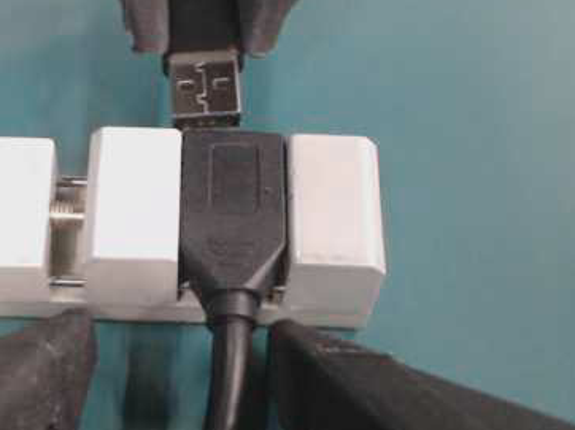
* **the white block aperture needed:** 0.5 in.
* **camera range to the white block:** 5.8 in.
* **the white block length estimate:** 1.2 in.
